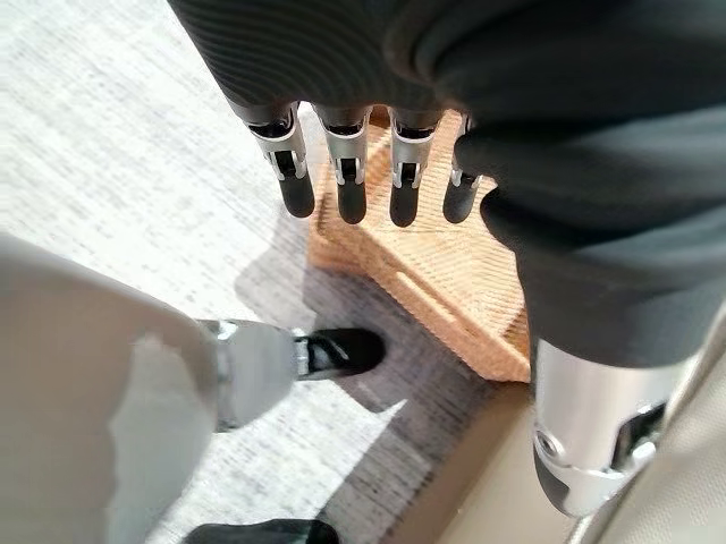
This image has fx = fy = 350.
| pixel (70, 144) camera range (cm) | 52.8 |
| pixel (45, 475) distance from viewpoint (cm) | 9.5 |
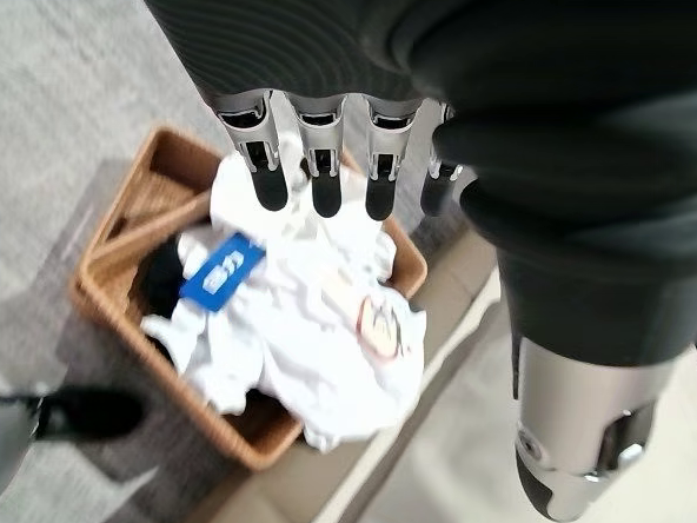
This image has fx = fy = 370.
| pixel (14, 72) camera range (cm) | 58.5 |
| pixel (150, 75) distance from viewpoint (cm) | 69.7 |
